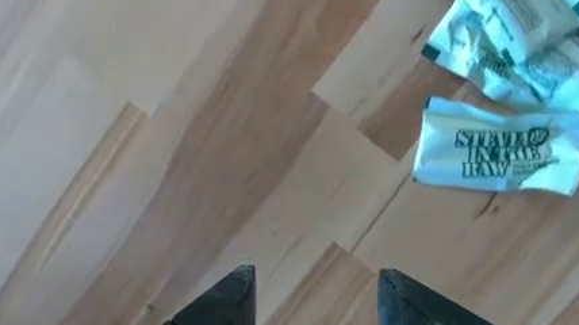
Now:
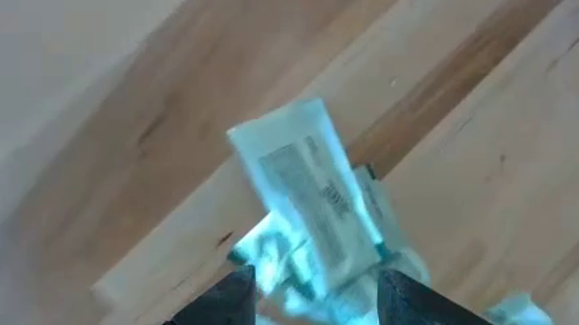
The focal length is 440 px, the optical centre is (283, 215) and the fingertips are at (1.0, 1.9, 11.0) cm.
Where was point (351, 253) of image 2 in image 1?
[546, 18]
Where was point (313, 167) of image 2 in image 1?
out of view
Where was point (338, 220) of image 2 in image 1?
out of view
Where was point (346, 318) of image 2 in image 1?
[553, 86]
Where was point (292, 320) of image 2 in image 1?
[494, 100]
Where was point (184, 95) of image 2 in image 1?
out of view
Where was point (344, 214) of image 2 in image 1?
out of view
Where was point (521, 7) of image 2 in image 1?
out of view
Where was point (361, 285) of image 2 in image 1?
[564, 52]
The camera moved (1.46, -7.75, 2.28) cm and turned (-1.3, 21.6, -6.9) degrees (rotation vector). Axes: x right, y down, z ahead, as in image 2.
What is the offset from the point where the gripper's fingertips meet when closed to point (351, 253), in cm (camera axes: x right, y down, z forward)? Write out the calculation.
In image 1: (546, 18)
Lens distortion: small
Without the rotation = (546, 18) rotated by (1.3, -21.6, 6.9) degrees = (375, 54)
Parallax in y = 54 − 253 = -199 px
Pixels from centre = 54 − 215 = -161 px
Depth = (focal length × move down − pixels from centre × move ahead) ÷ parallax = (440 × (-7.75) − (-161) × 2.28) ÷ (-199) = (-3410 − (-367.08)) ÷ (-199) = -3042.92 ÷ (-199) = 15.3 cm
Right of the camera = (x − centre x) × depth ÷ focal length = (351 − 283) × 15.3 ÷ 440 = 2.4 cm
Down from the camera = (y − centre y) × depth ÷ focal length = (253 − 215) × 15.3 ÷ 440 = 1.3 cm
Offset = (right, down, depth) − fingertips = (2.4, 1.3, 15.3) − (1.0, 1.9, 11.0) = (1.4, -0.6, 4.3) cm
Would closing now pinch that exact spot? no
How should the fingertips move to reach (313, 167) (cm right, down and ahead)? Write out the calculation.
In image 1: out of view, so can't triangulate
Estimated depth ≈ 14.8 cm
Right of the camera = (x − centre x) × depth ÷ focal length = (313 − 283) × 14.8 ÷ 440 = 1.0 cm
Down from the camera = (y − centre y) × depth ÷ focal length = (167 − 215) × 14.8 ÷ 440 = -1.6 cm
Offset = (right, down, depth) − fingertips = (1.0, -1.6, 14.8) − (1.0, 1.9, 11.0) = (0.0, -3.5, 3.8) cm
Would closing now pinch that exact spot? no
